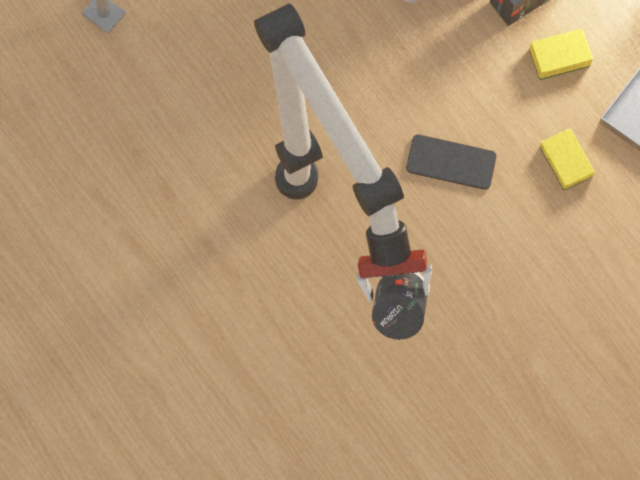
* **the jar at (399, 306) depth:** 4.17m.
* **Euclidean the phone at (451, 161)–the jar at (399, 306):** 0.51m.
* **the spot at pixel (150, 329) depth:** 4.48m.
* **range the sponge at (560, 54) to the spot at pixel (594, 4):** 0.14m.
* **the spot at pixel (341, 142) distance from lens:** 4.10m.
